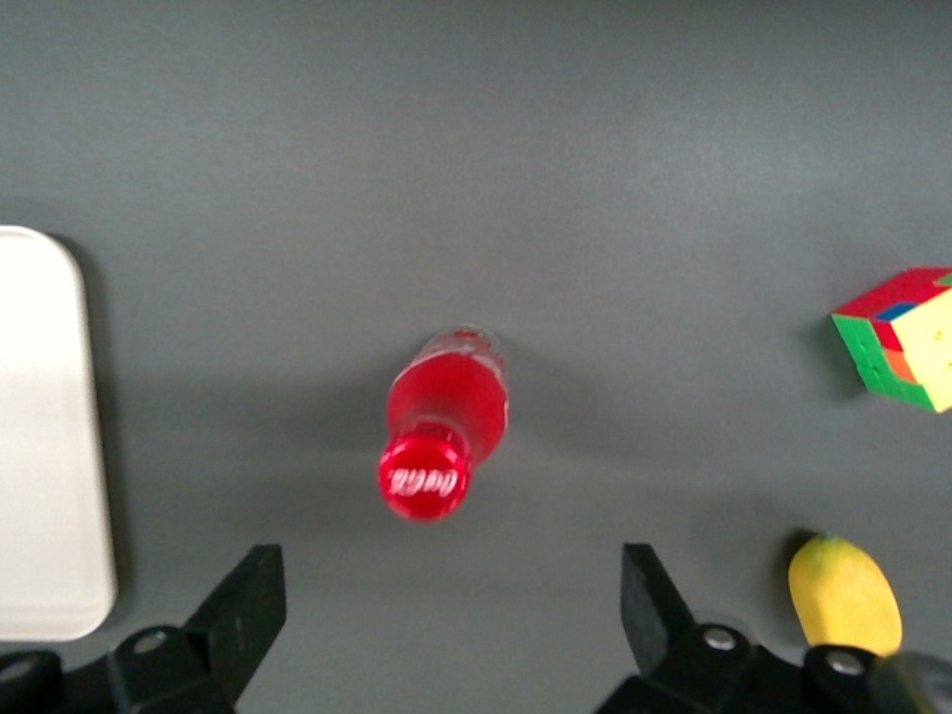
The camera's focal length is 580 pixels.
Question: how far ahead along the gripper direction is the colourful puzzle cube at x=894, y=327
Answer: 14.7 centimeters

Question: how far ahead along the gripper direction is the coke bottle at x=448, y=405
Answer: 5.0 centimeters

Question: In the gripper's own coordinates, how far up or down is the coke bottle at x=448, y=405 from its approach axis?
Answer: 3.1 centimeters up

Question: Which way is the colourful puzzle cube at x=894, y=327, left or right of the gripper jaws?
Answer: right

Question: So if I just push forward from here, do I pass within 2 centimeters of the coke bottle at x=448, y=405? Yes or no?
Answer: no

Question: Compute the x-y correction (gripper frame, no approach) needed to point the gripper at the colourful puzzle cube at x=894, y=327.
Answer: 22.2 centimeters right and 5.0 centimeters up

